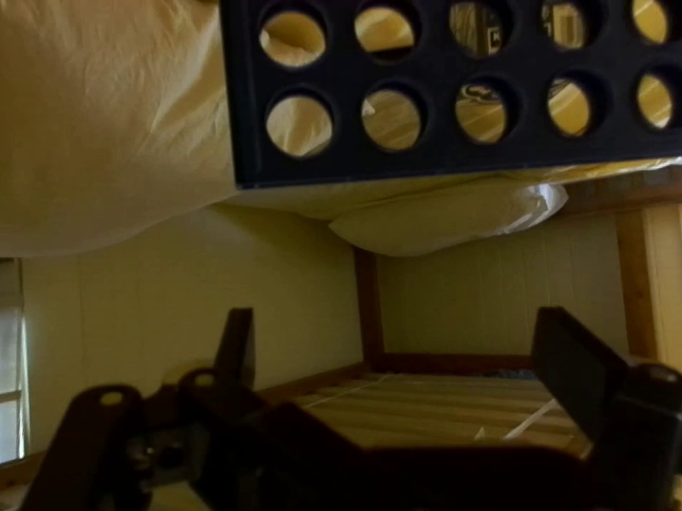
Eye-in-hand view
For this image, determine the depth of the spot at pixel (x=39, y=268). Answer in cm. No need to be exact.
119 centimeters

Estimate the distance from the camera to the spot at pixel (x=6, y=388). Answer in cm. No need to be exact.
112 centimeters

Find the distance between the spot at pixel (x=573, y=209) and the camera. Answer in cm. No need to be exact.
192 centimeters

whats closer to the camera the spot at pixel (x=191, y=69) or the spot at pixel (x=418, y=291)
The spot at pixel (x=191, y=69)

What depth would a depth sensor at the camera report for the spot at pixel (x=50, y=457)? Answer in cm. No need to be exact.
9 centimeters

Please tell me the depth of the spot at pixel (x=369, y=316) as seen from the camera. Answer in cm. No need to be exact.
227 centimeters

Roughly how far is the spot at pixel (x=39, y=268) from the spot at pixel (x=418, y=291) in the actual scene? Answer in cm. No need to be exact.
150 centimeters

